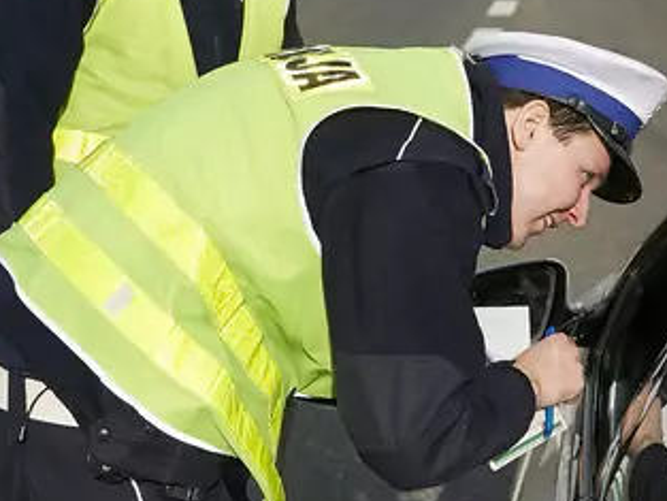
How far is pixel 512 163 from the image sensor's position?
2172 millimetres

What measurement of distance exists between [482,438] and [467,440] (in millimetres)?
23

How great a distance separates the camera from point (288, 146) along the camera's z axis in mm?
2098

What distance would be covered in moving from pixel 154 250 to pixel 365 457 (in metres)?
0.35

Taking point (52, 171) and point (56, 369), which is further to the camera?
point (52, 171)

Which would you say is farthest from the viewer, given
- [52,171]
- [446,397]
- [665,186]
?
[665,186]

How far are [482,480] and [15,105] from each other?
186 centimetres

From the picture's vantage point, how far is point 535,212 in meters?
2.21

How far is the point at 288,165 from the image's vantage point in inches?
82.4

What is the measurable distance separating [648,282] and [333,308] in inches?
37.0

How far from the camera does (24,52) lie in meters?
3.17

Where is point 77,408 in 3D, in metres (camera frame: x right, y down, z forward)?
(-0.31, 0.19, 2.28)

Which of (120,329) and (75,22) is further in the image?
(75,22)

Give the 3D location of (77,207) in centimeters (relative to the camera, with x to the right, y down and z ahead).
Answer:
(-31, -5, 226)

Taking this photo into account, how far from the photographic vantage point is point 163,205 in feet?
7.10

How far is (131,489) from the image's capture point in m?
2.29

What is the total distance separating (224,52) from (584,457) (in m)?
1.25

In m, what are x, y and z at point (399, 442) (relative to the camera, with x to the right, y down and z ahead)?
(0.07, 0.21, 2.02)

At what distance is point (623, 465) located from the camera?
2.38 metres

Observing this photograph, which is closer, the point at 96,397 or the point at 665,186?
the point at 96,397

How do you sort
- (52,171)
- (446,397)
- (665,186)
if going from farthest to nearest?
(665,186) > (52,171) > (446,397)

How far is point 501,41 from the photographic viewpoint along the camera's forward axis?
2284 millimetres

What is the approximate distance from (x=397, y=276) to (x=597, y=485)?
2.02 ft
